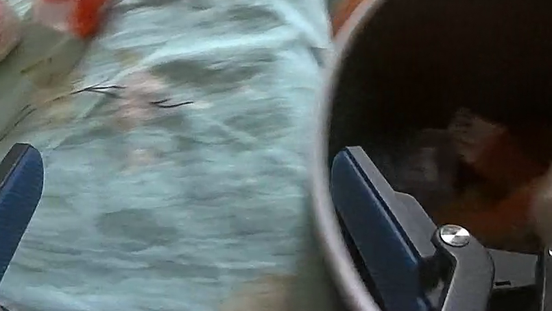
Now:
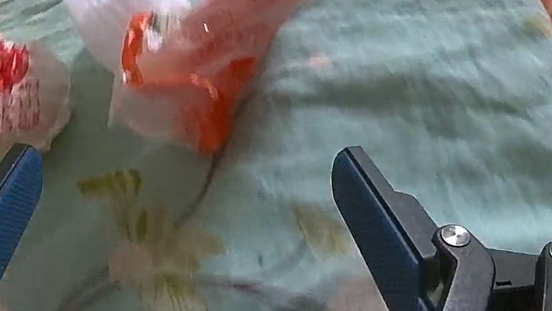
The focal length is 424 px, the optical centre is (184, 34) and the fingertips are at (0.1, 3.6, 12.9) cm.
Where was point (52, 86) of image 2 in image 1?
[10, 22]
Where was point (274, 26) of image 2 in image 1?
out of view
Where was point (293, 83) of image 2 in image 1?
[129, 0]
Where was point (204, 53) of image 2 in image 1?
out of view
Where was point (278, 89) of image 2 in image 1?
[122, 4]
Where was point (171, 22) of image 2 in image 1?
out of view
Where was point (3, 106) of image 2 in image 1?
out of view
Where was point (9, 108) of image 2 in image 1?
out of view
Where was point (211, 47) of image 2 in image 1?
out of view
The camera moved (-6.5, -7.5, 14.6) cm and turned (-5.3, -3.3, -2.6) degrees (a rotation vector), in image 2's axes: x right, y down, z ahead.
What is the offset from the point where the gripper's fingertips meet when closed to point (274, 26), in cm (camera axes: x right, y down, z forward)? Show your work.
Same point in image 1: out of view, so can't triangulate
Depth by eye: about 16.1 cm
Right of the camera = (x - centre x) * depth / focal length = (274 - 184) * 16.1 / 424 = 3.4 cm
Down from the camera = (y - centre y) * depth / focal length = (26 - 34) * 16.1 / 424 = -0.3 cm
From the fingertips = (right, down, depth) - fingertips = (3.4, -0.3, 16.1) - (0.1, 3.6, 12.9) = (3.3, -3.9, 3.2) cm
Between the fingers? no
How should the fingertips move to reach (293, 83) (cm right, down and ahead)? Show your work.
Same point in image 1: (129, 0)
Lens distortion: small
With the camera's turn undone = (129, 0) rotated by (5.3, 3.3, 2.6) degrees = (156, -42)
Disparity in x = 156 - 293 = -137 px
Pixels from centre = 156 - 184 = -28 px
Depth = (focal length * move right - pixels from centre * move ahead) / disparity = (424 * (-6.5) - (-28) * 14.6) / (-137) = (-2756 - (-408.8)) / (-137) = -2347.2 / (-137) = 17.1 cm
Right of the camera = (x - centre x) * depth / focal length = (293 - 184) * 17.1 / 424 = 4.4 cm
Down from the camera = (y - centre y) * depth / focal length = (83 - 34) * 17.1 / 424 = 2.0 cm
From the fingertips = (right, down, depth) - fingertips = (4.4, 2.0, 17.1) - (0.1, 3.6, 12.9) = (4.3, -1.6, 4.2) cm
Between the fingers? no
